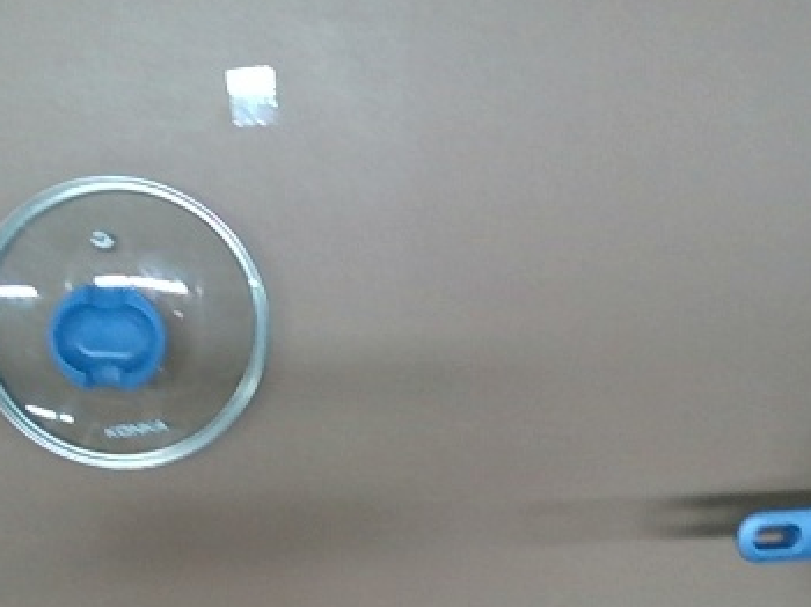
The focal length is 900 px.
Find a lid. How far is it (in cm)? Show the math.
Pixel: (119, 316)
Edges: (118, 177), (118, 466)
Size in pixels = 466 - 177 = 289 px
Real size ~ 17.1 cm
Depth = focal length * real size / size in pixels = 900 * 17.1 / 289 = 53.3 cm
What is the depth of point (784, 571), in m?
0.606
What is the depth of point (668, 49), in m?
0.525
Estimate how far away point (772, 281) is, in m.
0.561
